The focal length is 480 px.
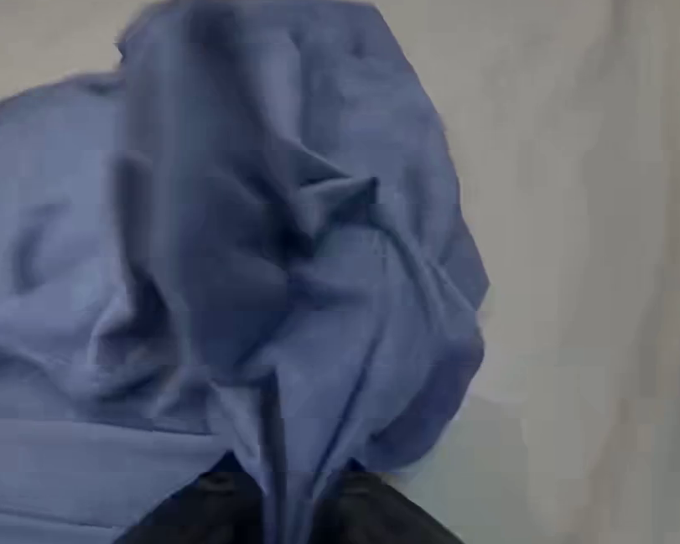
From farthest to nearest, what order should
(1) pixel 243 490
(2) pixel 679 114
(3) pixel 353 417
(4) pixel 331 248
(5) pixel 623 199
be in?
(2) pixel 679 114
(5) pixel 623 199
(4) pixel 331 248
(3) pixel 353 417
(1) pixel 243 490

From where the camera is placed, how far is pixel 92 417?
0.138 m

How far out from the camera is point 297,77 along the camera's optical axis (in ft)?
0.741

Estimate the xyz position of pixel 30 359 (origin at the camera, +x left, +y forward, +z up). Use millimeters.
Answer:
(113, 149, -33)

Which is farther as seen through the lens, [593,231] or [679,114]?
[679,114]

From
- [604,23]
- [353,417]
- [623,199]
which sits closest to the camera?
[353,417]

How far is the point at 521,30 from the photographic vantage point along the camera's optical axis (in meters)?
0.283

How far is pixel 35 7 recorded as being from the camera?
21.40 inches

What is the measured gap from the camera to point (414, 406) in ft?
0.433

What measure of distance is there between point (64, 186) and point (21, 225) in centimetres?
3.1

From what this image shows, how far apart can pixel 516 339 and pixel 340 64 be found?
6.91 inches

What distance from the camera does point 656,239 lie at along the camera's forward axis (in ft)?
0.549

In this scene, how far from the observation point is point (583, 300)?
15.6 cm

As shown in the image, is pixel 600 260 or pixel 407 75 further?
pixel 407 75

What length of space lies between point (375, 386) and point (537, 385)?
55 mm

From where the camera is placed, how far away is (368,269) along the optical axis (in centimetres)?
15.2

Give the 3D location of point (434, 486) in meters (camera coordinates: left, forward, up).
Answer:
(-0.028, 0.125, -0.060)

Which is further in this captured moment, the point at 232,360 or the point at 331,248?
the point at 331,248

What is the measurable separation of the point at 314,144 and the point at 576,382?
138mm

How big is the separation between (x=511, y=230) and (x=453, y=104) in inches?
3.49

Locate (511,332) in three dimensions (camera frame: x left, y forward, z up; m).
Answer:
(-0.057, 0.152, -0.020)

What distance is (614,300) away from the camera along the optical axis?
0.154 m

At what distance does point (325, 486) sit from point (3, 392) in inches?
5.16
